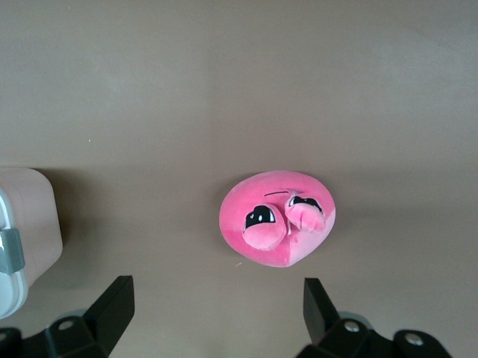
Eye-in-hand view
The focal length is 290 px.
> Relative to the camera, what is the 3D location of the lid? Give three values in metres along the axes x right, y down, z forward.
(-0.341, 0.160, 0.430)
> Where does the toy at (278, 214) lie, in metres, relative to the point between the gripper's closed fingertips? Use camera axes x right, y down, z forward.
(0.058, -0.016, 0.203)
